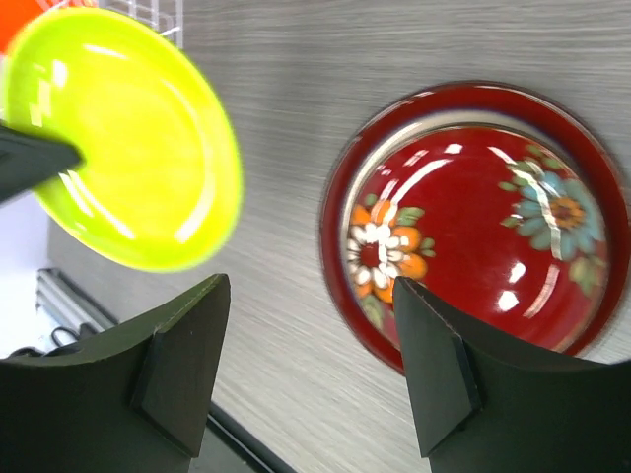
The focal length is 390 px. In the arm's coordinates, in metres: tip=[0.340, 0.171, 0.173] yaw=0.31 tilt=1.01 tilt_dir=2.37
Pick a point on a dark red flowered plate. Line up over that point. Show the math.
Dark red flowered plate: at (463, 192)
Where the gripper would land: (434, 259)
Gap right in the picture ≈ 0.019 m
Gap up in the picture ≈ 0.044 m
Picture right, in the arm's axes = (cos(yaw), sin(yaw)) = (cos(0.31), sin(0.31)) = (0.952, 0.305)
Picture up, in the arm's axes = (-sin(yaw), cos(yaw)) = (-0.305, 0.952)
Move = gap right × picture right + gap up × picture up = 0.019 × (0.952, 0.305) + 0.044 × (-0.305, 0.952) = (0.005, 0.048) m
Target = tip + move = (0.340, 0.171) + (0.005, 0.048) = (0.345, 0.219) m
Distance to move = √(0.005² + 0.048²) = 0.048 m
Lined up before the move (within 0.02 m)? 0.048 ≥ 0.02, so no
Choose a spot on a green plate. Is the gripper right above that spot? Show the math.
Green plate: at (93, 81)
Where the gripper would land: (434, 259)
Gap right in the picture ≈ -0.142 m
Gap up in the picture ≈ 0.102 m
Picture right, in the arm's axes = (cos(yaw), sin(yaw)) = (cos(0.31), sin(0.31)) = (0.952, 0.305)
Picture up, in the arm's axes = (-sin(yaw), cos(yaw)) = (-0.305, 0.952)
Move = gap right × picture right + gap up × picture up = -0.142 × (0.952, 0.305) + 0.102 × (-0.305, 0.952) = (-0.166, 0.054) m
Target = tip + move = (0.340, 0.171) + (-0.166, 0.054) = (0.174, 0.225) m
Distance to move = √((-0.166)² + 0.054²) = 0.175 m
Lined up (within 0.02 m)? 0.175 ≥ 0.02, so no
